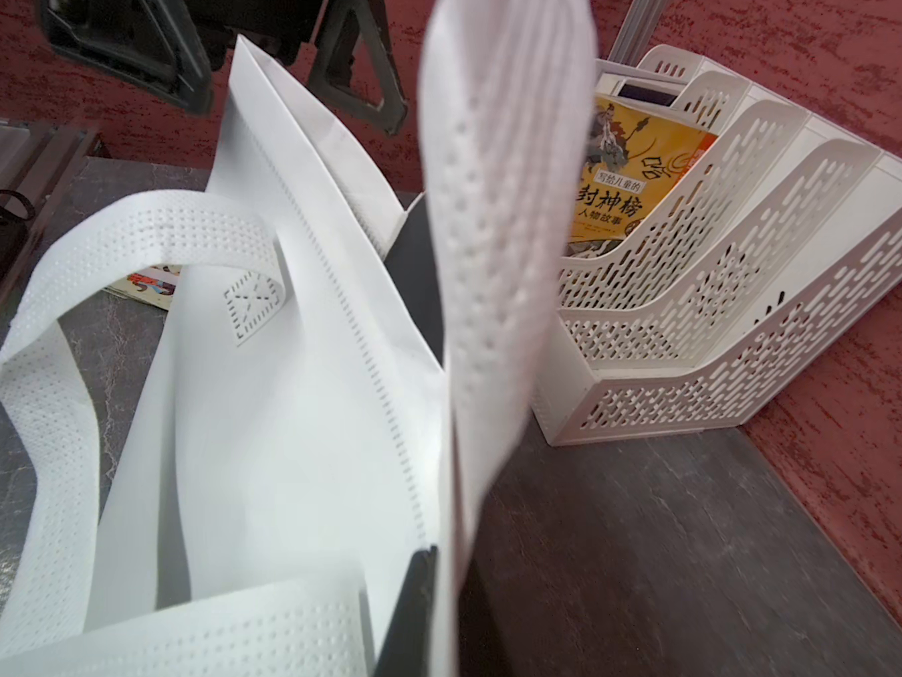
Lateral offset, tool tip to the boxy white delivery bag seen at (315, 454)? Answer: Maybe 3.6 cm to the left.
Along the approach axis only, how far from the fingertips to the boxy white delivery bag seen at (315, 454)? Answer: Roughly 3.6 cm.
